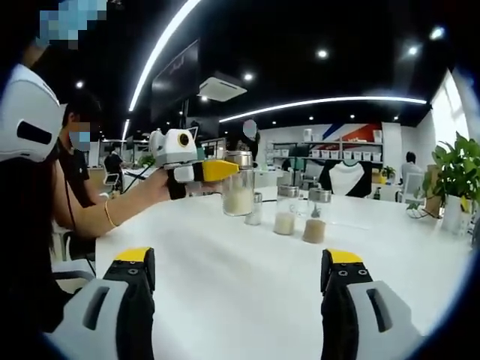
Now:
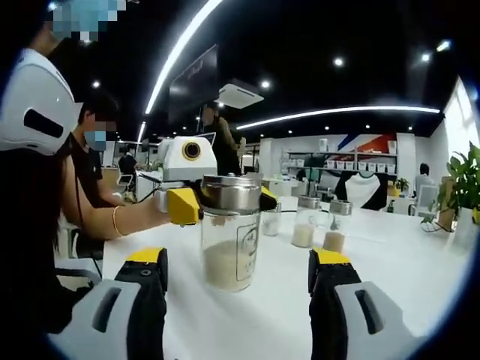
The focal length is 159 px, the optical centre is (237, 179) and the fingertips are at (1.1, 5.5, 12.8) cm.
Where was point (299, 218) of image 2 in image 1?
[280, 207]
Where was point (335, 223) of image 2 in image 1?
[317, 210]
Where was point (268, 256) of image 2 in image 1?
[252, 244]
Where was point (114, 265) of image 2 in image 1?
[106, 260]
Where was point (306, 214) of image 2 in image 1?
[286, 203]
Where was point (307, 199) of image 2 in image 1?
[286, 188]
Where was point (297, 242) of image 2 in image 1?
[279, 230]
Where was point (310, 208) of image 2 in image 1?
[290, 196]
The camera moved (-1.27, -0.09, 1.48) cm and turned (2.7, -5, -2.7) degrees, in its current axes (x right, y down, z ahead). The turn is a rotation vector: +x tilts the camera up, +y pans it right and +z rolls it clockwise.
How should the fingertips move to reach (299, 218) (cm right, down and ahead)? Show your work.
Match in image 1: (280, 207)
Lens distortion: small
Without the rotation = (280, 207) rotated by (-2.7, 5, 2.7) degrees = (294, 218)
Parallax in x = 294 − 299 = -5 px, too small to triangulate
Depth by eye ≈ 34.5 cm
Right of the camera ≈ 14.5 cm
Down from the camera ≈ 9.1 cm
From the fingertips = (right, down, depth) − fingertips = (14.5, 9.1, 34.5) − (1.1, 5.5, 12.8) = (13.4, 3.6, 21.7) cm
Between the fingers? no
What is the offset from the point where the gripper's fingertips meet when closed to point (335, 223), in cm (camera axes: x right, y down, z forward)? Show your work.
Match in image 1: (317, 210)
Lens distortion: too large to triangulate
Depth by eye ≈ 28.0 cm
Right of the camera ≈ 20.6 cm
Down from the camera ≈ 9.1 cm
From the fingertips = (right, down, depth) − fingertips = (20.6, 9.1, 28.0) − (1.1, 5.5, 12.8) = (19.5, 3.6, 15.2) cm
Between the fingers? no
